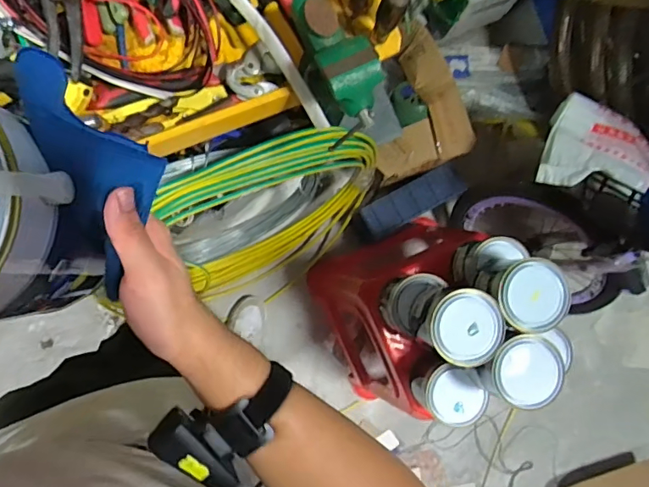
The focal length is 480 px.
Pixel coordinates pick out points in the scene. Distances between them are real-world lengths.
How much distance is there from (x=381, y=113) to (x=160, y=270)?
0.90 metres

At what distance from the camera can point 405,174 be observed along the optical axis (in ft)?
3.60

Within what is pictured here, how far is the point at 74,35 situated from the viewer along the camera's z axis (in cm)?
53.3

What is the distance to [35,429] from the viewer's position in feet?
1.60

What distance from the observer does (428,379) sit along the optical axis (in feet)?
2.52

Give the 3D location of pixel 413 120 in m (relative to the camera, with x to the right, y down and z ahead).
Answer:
(0.203, -0.278, 1.073)

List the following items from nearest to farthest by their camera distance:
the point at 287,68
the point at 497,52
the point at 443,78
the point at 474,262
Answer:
the point at 287,68 → the point at 474,262 → the point at 443,78 → the point at 497,52

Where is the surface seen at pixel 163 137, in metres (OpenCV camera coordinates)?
(-0.190, -0.125, 0.568)

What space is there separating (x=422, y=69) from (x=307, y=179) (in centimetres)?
36.8

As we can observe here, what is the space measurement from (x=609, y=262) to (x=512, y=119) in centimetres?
48.8

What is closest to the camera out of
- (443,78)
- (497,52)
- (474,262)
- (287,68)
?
(287,68)

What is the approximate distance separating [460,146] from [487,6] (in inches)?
11.82

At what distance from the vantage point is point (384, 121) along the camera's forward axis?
1.10m

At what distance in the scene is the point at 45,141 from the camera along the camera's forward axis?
0.29 m

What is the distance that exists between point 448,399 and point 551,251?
0.65 meters

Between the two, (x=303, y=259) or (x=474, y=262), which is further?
(x=303, y=259)

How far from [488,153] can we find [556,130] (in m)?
0.48

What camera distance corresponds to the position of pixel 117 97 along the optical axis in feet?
1.92

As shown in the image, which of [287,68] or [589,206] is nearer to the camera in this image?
[287,68]

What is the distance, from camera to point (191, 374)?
12.92 inches

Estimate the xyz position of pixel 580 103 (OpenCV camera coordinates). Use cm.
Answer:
(46.6, -25.4, 85.3)

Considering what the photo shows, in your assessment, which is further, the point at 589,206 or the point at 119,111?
the point at 589,206

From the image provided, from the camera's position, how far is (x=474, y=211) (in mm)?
1160
